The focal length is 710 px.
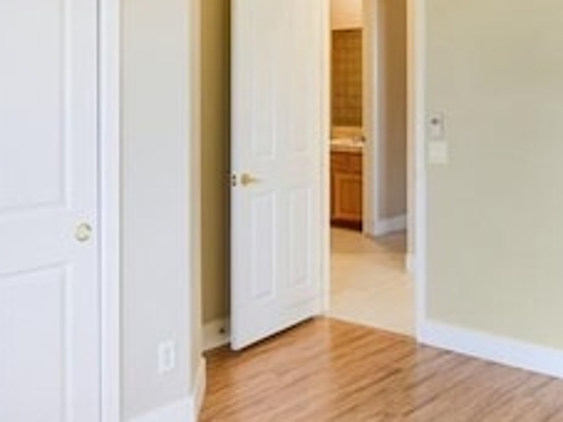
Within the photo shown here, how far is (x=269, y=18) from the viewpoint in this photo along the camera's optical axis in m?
3.79

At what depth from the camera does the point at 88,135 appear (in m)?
2.64

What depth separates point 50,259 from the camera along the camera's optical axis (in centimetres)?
264

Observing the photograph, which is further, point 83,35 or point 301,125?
point 301,125

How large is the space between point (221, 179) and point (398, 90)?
2.96m

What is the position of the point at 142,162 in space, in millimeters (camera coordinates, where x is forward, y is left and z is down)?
(2810, 495, -199)

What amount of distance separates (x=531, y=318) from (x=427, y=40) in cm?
149

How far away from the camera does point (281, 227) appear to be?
405cm

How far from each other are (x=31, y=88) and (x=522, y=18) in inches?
84.0

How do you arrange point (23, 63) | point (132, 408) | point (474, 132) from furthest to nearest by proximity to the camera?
point (474, 132), point (132, 408), point (23, 63)

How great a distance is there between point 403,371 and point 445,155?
3.54 ft

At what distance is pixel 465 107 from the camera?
3.50m

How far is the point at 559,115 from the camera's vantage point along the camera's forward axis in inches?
123

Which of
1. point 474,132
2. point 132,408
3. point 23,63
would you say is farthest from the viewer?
point 474,132

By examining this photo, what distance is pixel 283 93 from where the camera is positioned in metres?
3.95

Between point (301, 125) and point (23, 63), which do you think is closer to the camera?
point (23, 63)

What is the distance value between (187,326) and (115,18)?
4.06ft

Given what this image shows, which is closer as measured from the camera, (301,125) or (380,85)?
(301,125)

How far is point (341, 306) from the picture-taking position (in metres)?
4.58

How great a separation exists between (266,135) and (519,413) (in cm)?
187

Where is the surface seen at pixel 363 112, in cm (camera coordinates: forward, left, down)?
(651, -78, -92)

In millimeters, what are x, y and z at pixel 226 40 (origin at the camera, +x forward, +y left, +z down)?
(3809, 273, -915)

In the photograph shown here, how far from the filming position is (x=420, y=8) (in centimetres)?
358
